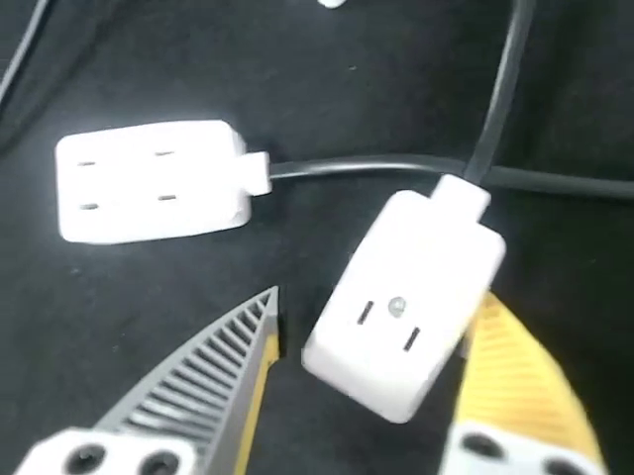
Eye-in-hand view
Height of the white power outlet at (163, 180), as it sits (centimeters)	2
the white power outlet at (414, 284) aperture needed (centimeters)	3
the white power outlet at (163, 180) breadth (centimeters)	3
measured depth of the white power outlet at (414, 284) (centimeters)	10
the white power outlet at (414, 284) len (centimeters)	6
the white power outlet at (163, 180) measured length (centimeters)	5
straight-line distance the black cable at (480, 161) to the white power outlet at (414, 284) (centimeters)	3
